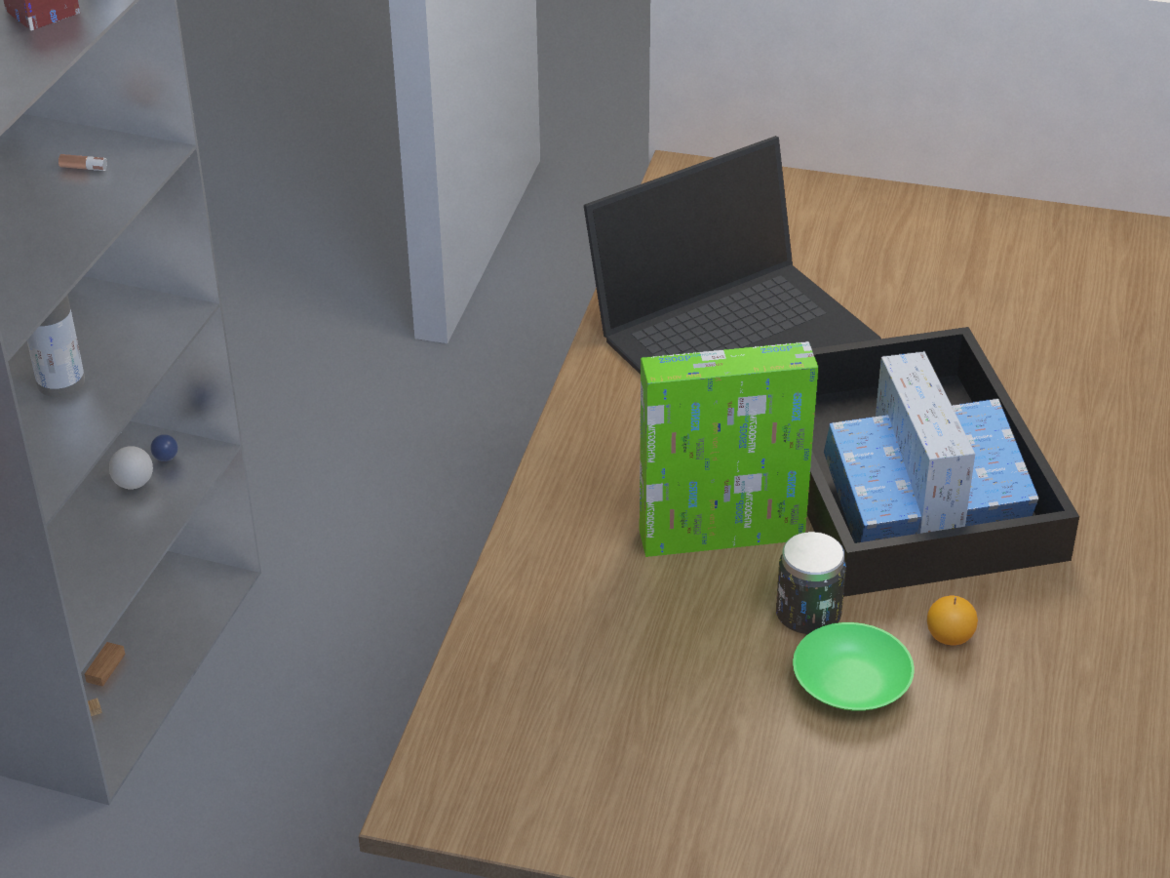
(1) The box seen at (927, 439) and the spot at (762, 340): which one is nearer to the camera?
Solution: The box seen at (927, 439)
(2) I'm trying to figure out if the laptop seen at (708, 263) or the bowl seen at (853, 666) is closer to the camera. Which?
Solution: The bowl
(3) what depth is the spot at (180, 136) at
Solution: 3.02 meters
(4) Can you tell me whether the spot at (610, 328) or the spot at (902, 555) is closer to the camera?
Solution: The spot at (902, 555)
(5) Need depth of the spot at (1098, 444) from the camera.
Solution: 2.84 meters
